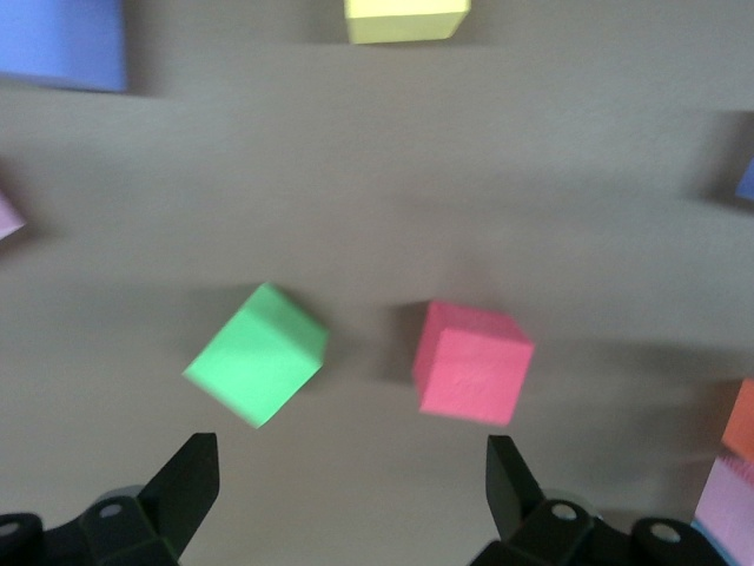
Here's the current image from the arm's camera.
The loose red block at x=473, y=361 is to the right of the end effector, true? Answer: Yes.
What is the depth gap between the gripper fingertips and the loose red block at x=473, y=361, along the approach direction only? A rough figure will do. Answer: It's 13 cm.
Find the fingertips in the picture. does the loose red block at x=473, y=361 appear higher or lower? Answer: In the picture, the loose red block at x=473, y=361 appears higher than the fingertips.
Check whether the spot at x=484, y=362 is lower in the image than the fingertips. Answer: No.
